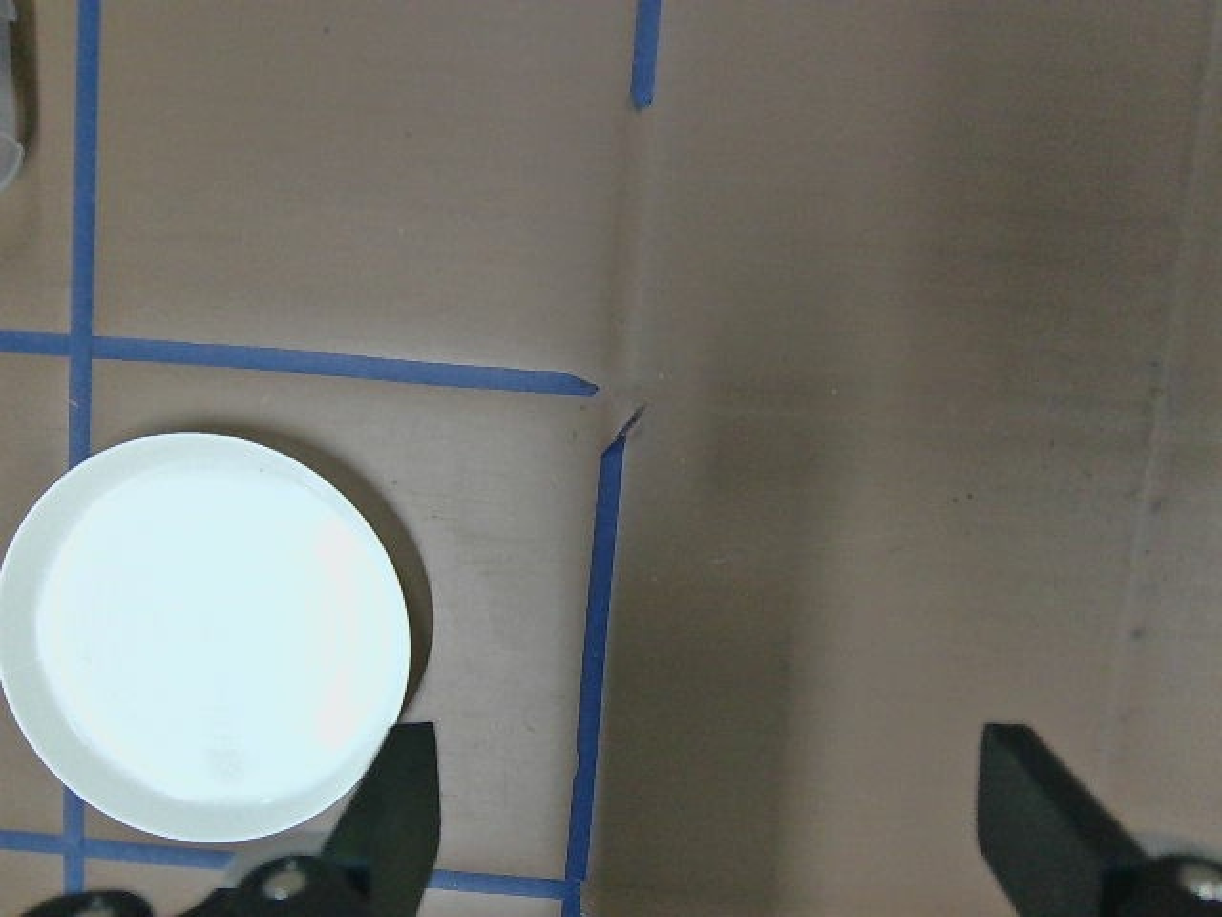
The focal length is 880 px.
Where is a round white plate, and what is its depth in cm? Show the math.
Location: (205, 640)
Edges: (205, 434), (205, 841)
Span in the image = 841 - 434 = 407 px
Actual span ~ 18.4 cm
Distance from the camera = focal length * actual span / span in the image = 880 * 18.4 / 407 = 39.8 cm
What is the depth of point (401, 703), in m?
0.402
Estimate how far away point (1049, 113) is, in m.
0.369
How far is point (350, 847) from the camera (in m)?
0.108
